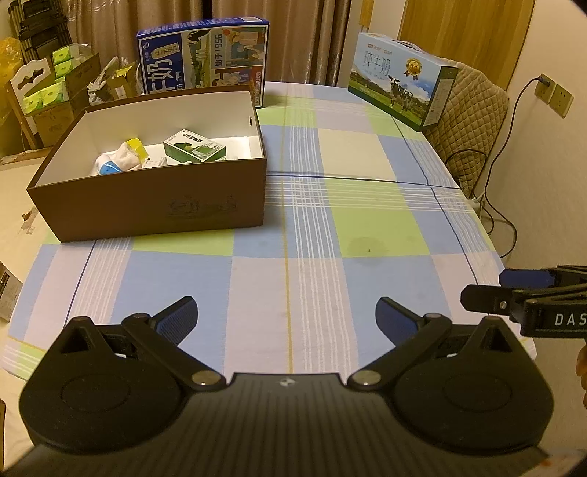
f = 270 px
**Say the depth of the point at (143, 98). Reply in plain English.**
The distance from the camera to the point at (143, 98) is 42.2 cm.

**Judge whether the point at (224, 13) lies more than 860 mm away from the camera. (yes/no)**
yes

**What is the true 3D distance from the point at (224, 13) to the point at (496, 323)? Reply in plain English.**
A string stretched from the point at (224, 13) to the point at (496, 323) would measure 175.8 cm.

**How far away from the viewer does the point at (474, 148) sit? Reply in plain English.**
The depth of the point at (474, 148) is 84.4 cm.

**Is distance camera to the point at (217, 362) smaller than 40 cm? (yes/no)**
yes

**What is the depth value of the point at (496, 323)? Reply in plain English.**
The point at (496, 323) is at a depth of 7.0 cm.

